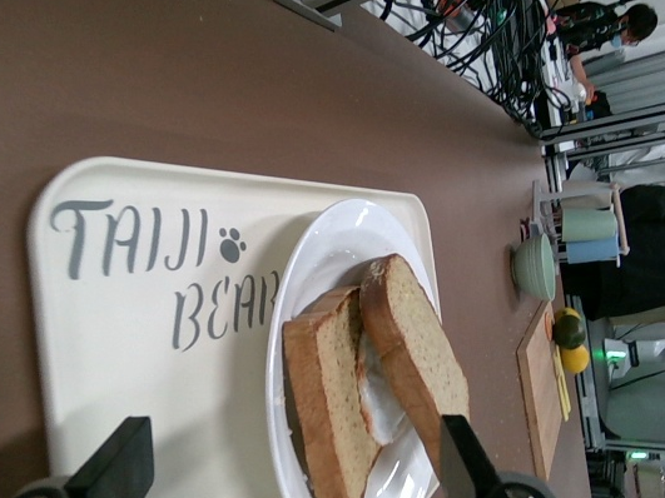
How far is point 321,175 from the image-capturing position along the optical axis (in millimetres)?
354

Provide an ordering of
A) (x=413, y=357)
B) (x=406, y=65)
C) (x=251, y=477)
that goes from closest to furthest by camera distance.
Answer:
(x=251, y=477) < (x=413, y=357) < (x=406, y=65)

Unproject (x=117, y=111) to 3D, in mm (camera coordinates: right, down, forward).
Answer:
(-96, -61, 213)

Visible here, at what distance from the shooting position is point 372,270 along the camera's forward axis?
1.059 feet

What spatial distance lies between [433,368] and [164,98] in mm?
228

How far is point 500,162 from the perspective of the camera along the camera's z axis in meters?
0.89

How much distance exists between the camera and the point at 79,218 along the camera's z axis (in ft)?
0.62

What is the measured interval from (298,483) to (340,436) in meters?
0.03

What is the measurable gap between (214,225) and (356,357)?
0.12 metres

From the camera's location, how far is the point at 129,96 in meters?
0.22

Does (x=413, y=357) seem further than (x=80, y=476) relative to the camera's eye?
Yes

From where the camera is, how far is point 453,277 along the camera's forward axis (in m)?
0.58

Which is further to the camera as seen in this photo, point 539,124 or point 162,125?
point 539,124

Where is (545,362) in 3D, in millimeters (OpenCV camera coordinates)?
(408, 217, 933)

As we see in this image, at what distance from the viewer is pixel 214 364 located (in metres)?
0.24

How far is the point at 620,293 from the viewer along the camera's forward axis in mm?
1695

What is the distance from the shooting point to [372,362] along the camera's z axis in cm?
30.9

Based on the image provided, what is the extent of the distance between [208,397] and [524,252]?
0.77 metres

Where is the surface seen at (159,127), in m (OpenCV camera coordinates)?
(-0.084, -0.059, 0.232)

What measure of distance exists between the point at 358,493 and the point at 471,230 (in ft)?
1.51

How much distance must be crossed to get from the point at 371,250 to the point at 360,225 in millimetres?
33

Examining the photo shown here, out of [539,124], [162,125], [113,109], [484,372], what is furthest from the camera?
[539,124]
